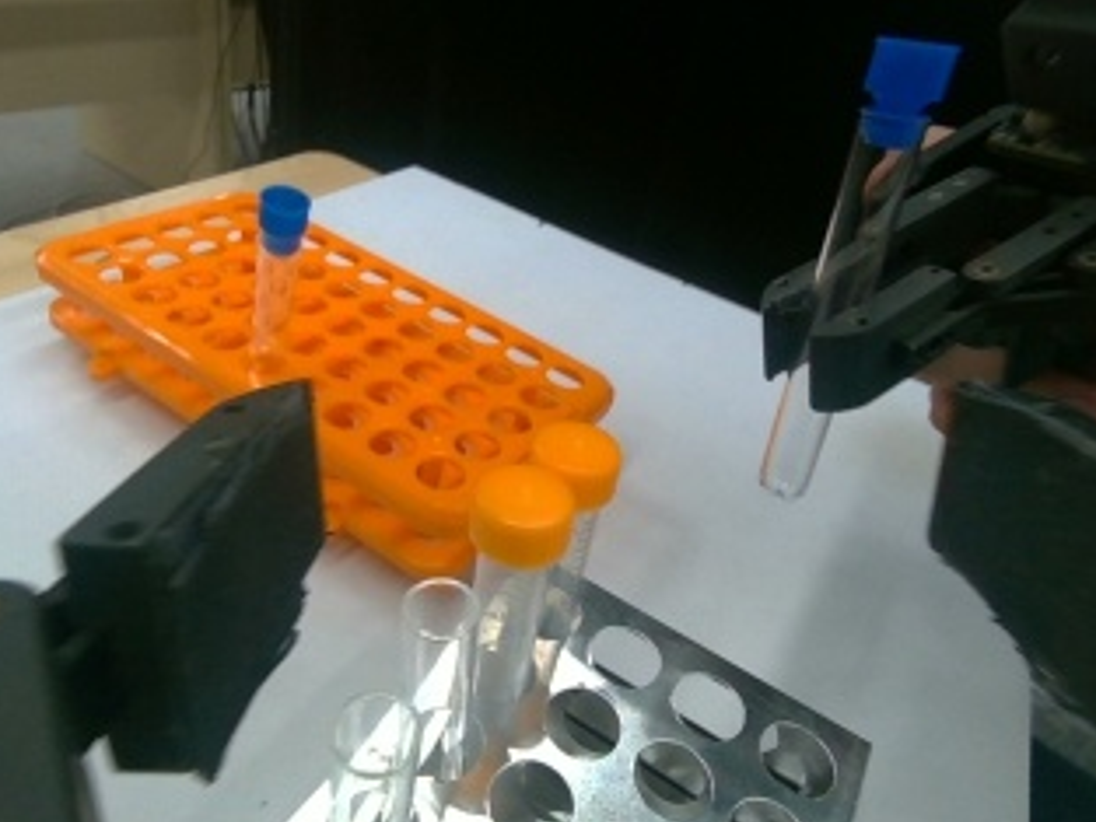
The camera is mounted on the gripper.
Going by the photo, to move the blue-capped tube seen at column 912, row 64 to where the cap seen at column 519, row 512 is, would you go right or left?
Answer:
Left
Does the cap seen at column 519, row 512 have a width below 0.4 inches? Write 1 for yes and 0 for no.
Answer:
0
Which direction on screen, down or up, brings the cap seen at column 519, row 512 to the blue-capped tube?
Answer:
Up
